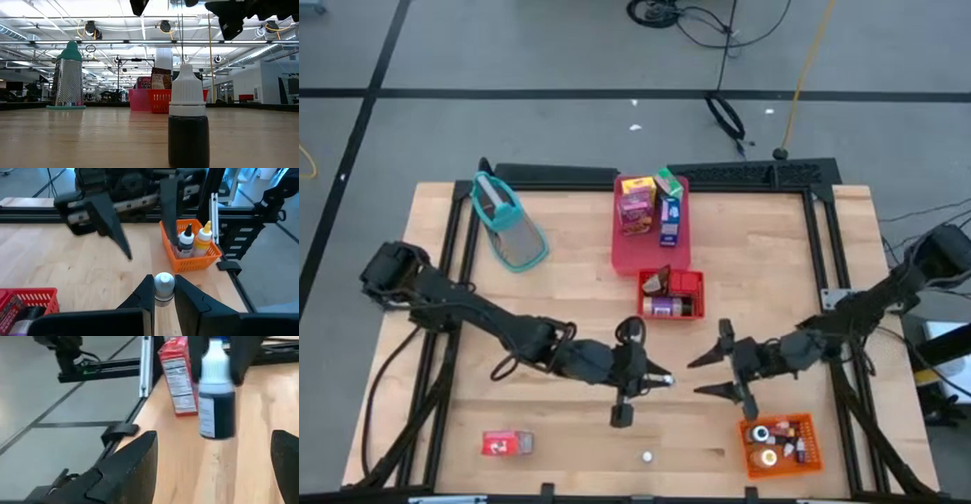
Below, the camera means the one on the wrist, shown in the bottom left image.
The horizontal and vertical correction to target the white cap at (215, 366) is 0.00m right and 0.02m up.
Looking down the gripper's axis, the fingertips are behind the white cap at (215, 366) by 0.04m.
